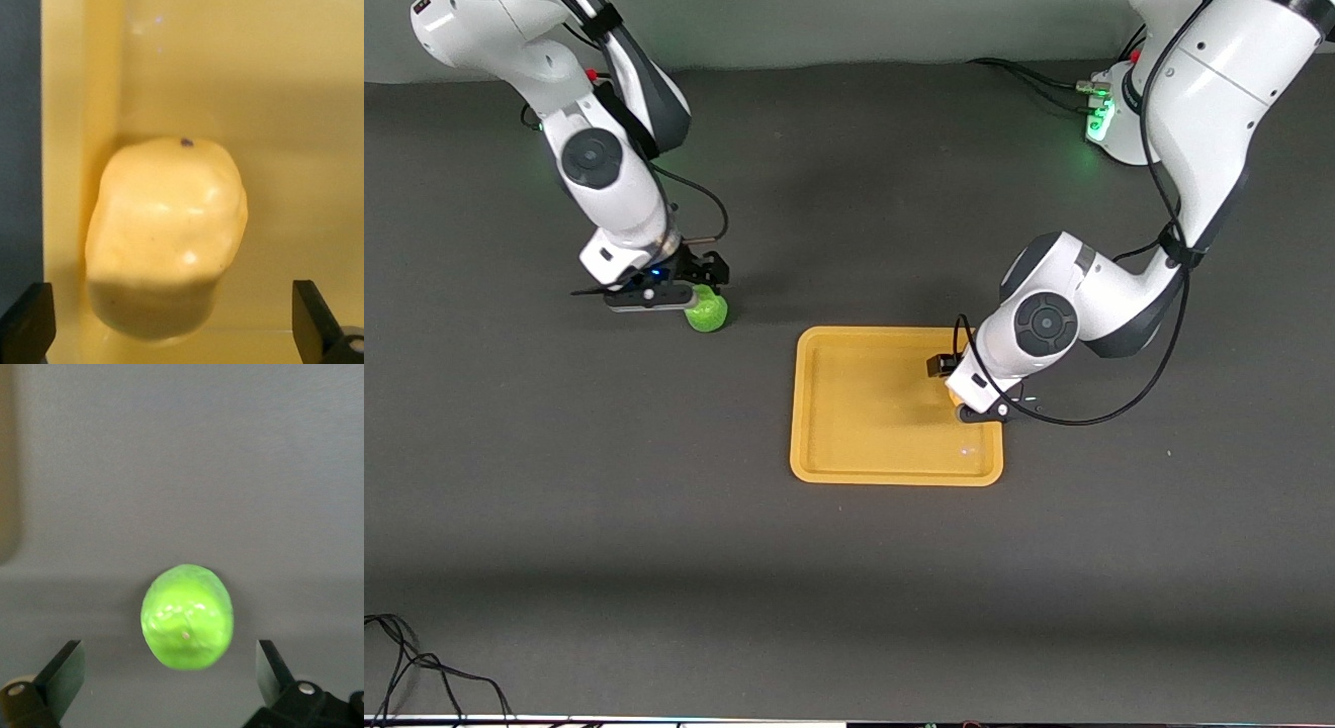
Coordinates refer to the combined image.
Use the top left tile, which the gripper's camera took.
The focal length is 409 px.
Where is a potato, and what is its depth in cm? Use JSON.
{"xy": [165, 239], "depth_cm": 14.0}
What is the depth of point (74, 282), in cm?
17.1
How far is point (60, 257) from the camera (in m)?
0.168
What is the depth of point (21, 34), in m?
0.158
